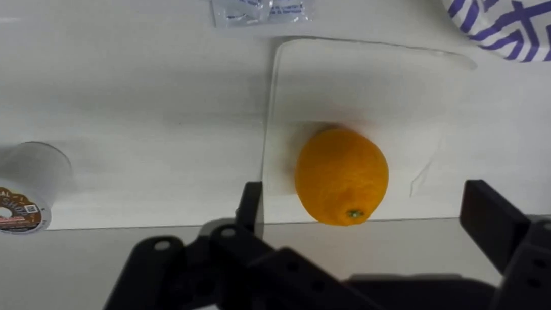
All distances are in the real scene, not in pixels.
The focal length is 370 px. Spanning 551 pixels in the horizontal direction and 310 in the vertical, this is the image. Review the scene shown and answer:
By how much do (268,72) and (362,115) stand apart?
0.072 m

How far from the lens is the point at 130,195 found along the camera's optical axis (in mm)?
296

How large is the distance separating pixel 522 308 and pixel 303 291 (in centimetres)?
4.5

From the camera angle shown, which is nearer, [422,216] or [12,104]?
[12,104]

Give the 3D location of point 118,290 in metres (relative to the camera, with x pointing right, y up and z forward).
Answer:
(-0.038, -0.033, 0.093)

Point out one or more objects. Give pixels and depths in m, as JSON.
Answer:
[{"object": "orange", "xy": [342, 176], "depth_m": 0.222}]

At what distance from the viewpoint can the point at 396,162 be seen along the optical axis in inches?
11.01

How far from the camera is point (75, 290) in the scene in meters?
0.274

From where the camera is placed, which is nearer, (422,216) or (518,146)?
(518,146)

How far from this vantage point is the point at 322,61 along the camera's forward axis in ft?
0.750

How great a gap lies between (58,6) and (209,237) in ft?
0.568

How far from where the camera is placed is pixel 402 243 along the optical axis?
30.3 centimetres

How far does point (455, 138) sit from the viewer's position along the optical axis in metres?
0.267

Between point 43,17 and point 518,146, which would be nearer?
point 43,17

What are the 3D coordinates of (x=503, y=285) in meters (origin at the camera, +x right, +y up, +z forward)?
(0.051, -0.029, 0.080)

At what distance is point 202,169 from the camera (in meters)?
0.281

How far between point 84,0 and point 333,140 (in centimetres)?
16.4

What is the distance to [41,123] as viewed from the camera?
25.5 centimetres
